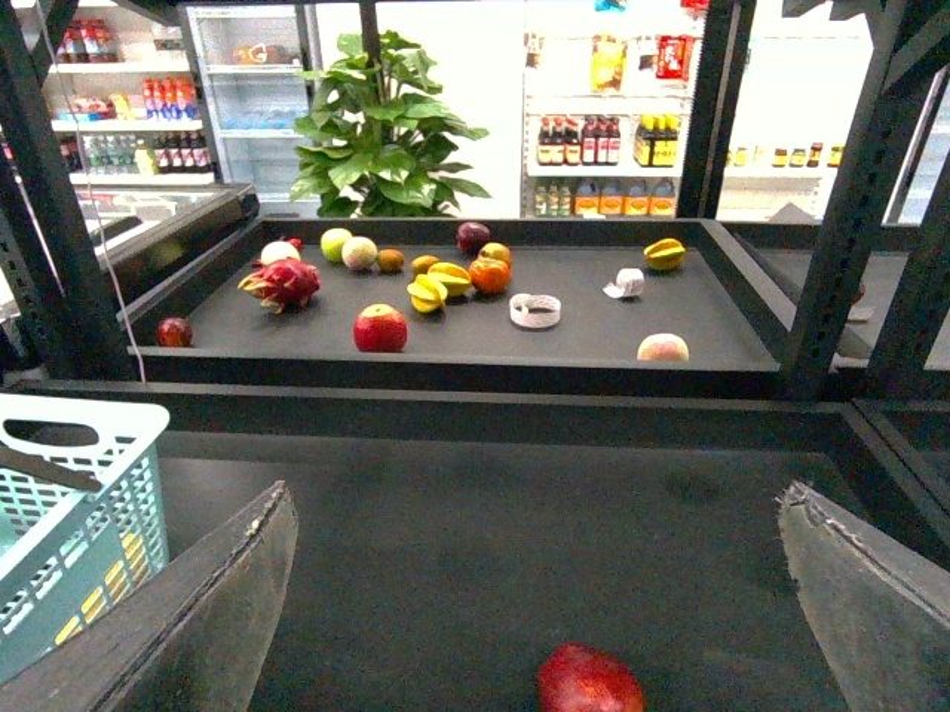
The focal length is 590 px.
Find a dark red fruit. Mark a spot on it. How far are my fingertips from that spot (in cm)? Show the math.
Where the fingertips would meet: pixel (522, 495), depth: about 10.0 cm
Dark red fruit: pixel (590, 681), depth: about 47.4 cm
Forward = object depth - fingertip depth = 47.4 - 10.0 = 37.4 cm
Right of the fingertips: about 8.4 cm
Down from the fingertips: about 23.5 cm
Distance = sqrt(forward^2 + right^2 + down^2) = sqrt(37.4^2 + 8.4^2 + 23.5^2) = 45.0 cm
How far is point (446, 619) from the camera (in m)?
0.585
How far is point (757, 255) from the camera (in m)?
1.405
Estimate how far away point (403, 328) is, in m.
1.031
